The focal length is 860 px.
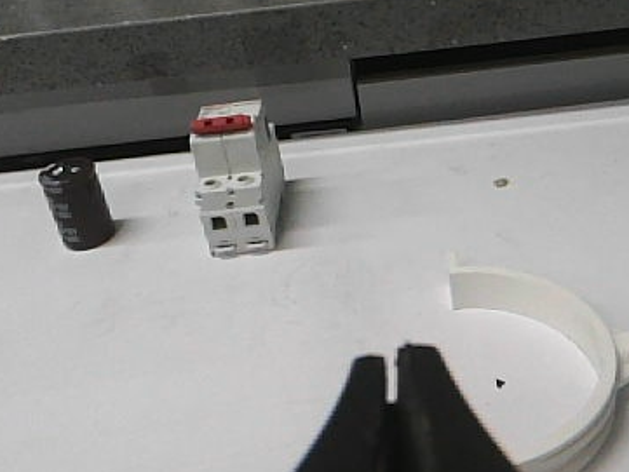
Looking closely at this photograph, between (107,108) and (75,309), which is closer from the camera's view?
(75,309)

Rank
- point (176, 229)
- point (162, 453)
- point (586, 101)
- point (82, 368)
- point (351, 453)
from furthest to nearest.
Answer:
1. point (586, 101)
2. point (176, 229)
3. point (82, 368)
4. point (162, 453)
5. point (351, 453)

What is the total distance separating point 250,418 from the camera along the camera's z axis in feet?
1.229

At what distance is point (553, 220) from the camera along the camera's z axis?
0.460m

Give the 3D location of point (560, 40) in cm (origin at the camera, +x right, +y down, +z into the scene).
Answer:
(16.5, -13.1, 56.2)

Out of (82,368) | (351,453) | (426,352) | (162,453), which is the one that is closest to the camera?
(351,453)

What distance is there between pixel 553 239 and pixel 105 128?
0.310 metres

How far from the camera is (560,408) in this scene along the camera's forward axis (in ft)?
1.138

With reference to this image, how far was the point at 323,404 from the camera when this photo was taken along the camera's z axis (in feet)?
1.223

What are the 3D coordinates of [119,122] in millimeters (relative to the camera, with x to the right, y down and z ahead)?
(-130, -76, 584)

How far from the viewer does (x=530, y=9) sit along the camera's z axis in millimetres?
520

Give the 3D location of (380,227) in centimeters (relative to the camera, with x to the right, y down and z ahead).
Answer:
(3.7, -0.5, 48.1)

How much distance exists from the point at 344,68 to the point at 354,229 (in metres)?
0.133

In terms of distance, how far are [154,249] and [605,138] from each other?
0.283 m

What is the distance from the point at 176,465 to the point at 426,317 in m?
0.130

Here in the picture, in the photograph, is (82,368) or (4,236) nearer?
(82,368)

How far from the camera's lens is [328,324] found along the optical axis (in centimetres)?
41.8

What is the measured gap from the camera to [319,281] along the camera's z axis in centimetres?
44.9

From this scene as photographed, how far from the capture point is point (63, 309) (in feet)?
1.539

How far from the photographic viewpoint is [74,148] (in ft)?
1.978

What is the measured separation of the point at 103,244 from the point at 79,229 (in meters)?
0.020

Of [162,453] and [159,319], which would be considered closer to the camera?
[162,453]

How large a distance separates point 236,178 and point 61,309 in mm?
113
